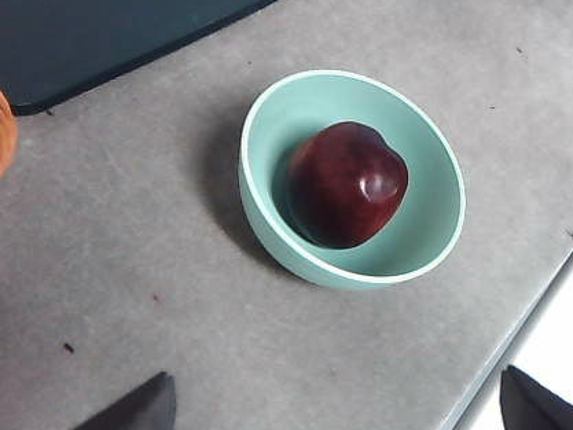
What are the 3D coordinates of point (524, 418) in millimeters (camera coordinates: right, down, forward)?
(40, 35, 102)

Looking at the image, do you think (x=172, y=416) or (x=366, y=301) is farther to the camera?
(x=366, y=301)

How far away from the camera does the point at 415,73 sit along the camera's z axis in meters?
0.432

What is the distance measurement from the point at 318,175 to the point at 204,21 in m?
0.138

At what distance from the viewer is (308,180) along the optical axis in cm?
31.3

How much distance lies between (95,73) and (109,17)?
0.044 metres

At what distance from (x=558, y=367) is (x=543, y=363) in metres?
0.011

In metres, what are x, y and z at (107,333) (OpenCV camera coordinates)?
(-0.080, 0.054, 0.290)

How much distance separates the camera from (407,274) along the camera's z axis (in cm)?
29.9

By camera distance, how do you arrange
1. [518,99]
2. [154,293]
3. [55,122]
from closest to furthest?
[154,293] < [55,122] < [518,99]

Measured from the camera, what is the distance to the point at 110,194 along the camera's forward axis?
320mm

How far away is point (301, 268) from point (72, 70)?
0.522ft

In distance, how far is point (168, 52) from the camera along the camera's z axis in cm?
37.1

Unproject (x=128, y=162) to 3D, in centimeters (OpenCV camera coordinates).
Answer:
(-8.1, -2.7, 33.2)

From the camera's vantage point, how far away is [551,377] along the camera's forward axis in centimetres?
35.3

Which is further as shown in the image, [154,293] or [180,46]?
[180,46]

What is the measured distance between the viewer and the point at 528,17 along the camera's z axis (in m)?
0.506

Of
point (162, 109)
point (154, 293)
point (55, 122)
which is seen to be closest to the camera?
point (154, 293)

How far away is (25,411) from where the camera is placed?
0.265m

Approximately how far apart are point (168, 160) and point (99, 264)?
69 millimetres

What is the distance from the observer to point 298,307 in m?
0.326

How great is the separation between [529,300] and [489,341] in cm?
4.5

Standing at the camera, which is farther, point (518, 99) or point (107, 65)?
point (518, 99)
